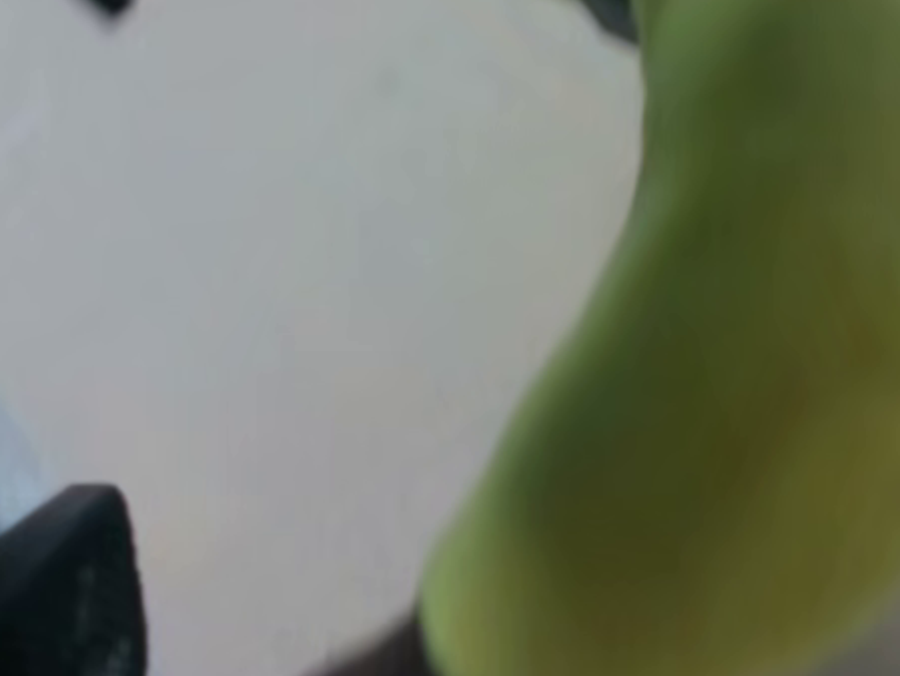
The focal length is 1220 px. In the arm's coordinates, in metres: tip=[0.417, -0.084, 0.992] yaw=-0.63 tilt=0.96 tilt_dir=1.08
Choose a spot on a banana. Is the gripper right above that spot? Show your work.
Banana: at (812, 289)
Going straight down, the gripper lands at: (601, 557)
Gap right in the picture ~ 0.026 m
Gap up in the picture ~ 0.027 m
Picture right, in the arm's axes = (cos(yaw), sin(yaw)) = (cos(-0.63), sin(-0.63)) = (0.808, -0.589)
Picture up, in the arm's axes = (-sin(yaw), cos(yaw)) = (0.589, 0.808)
Move = gap right * picture right + gap up * picture up = 0.026 * (0.808, -0.589) + 0.027 * (0.589, 0.808) = (0.037, 0.007) m
Target = tip + move = (0.417, -0.084) + (0.037, 0.007) = (0.454, -0.077) m
Distance to move = sqrt(0.037**2 + 0.007**2) = 0.038 m
Lined up (within 0.02 m)? 0.038 >= 0.02, so no
